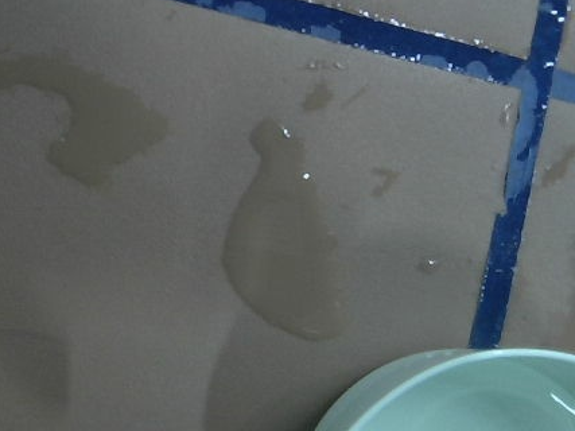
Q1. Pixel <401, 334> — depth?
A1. 20.1 cm.

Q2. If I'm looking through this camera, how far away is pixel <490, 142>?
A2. 20.4 cm.

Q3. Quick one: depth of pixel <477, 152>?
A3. 20.3 cm.

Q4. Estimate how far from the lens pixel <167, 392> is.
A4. 18.8 cm.

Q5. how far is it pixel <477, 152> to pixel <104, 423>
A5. 14.2 cm.

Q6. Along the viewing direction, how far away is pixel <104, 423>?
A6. 18.5 cm.

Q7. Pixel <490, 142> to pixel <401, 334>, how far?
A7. 6.8 cm.

